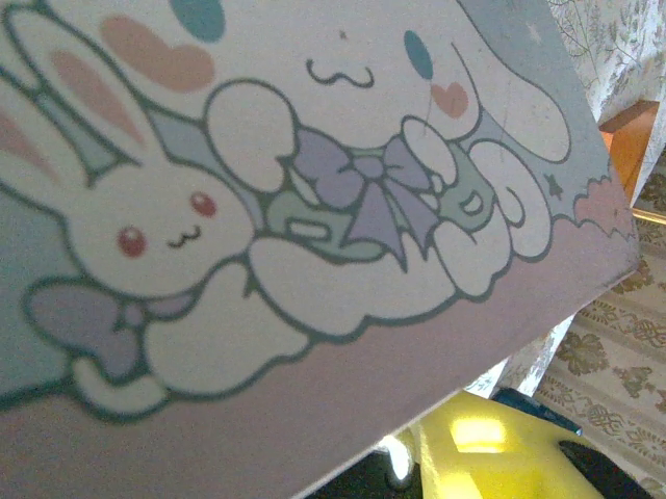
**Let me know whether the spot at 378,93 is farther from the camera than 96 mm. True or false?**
False.

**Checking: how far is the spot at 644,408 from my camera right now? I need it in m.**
~0.554 m.

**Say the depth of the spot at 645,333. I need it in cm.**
~58.0 cm.

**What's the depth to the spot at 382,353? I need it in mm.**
~58 mm.

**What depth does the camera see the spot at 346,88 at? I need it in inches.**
~2.5 in.

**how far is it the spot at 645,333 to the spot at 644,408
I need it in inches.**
~4.1 in.

